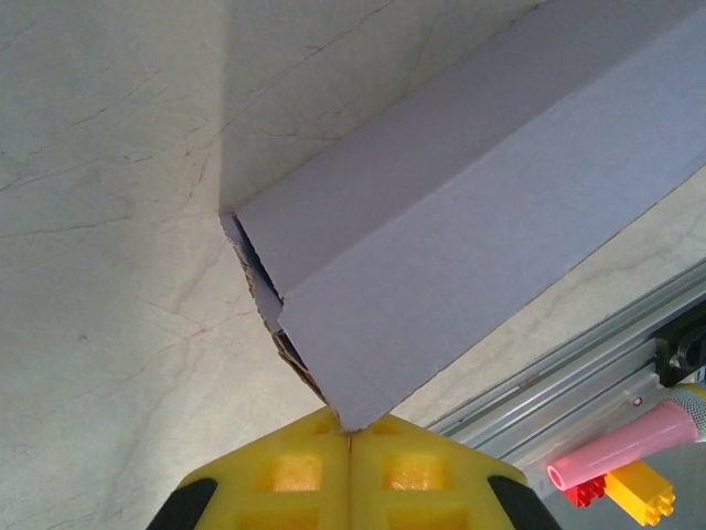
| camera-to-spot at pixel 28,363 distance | 7.7 in |
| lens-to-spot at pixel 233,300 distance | 8.8 in |
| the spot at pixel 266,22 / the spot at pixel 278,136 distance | 1.9 in |
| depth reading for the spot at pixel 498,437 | 13.7 in |
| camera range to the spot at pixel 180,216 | 7.9 in |
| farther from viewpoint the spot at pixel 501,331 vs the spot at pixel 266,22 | the spot at pixel 501,331 |
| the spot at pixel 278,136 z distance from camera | 8.0 in |
